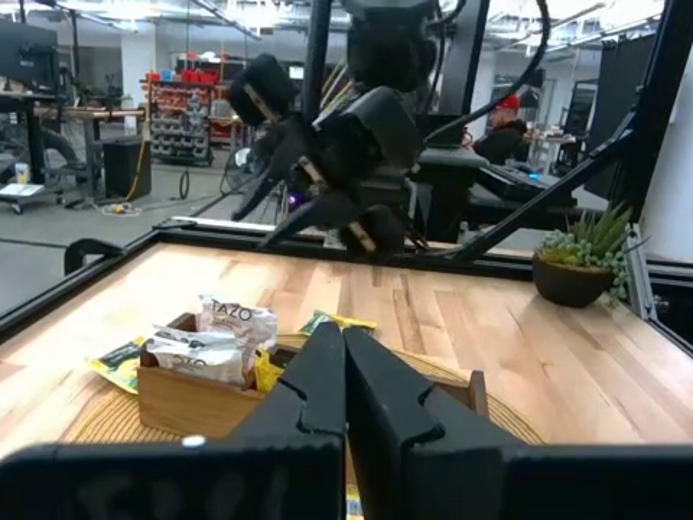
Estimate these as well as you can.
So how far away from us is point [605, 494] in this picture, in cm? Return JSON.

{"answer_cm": 3.8}

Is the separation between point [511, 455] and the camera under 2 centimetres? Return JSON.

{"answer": false}

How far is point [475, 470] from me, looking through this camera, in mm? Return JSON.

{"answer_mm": 44}

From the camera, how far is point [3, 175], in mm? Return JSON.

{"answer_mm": 3779}

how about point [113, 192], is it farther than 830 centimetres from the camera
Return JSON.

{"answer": false}

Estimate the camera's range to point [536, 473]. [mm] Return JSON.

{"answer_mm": 38}

